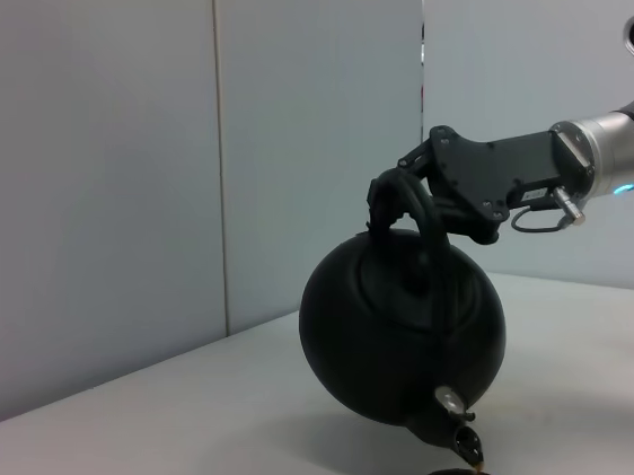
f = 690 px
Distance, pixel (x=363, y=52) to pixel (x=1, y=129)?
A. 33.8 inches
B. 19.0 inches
B
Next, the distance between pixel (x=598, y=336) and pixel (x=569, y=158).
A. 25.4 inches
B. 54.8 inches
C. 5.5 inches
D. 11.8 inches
D
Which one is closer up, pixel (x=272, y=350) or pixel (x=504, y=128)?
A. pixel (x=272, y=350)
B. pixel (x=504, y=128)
A
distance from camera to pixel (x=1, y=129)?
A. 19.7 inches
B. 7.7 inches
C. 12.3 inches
A
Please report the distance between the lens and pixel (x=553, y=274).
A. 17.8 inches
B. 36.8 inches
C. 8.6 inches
B
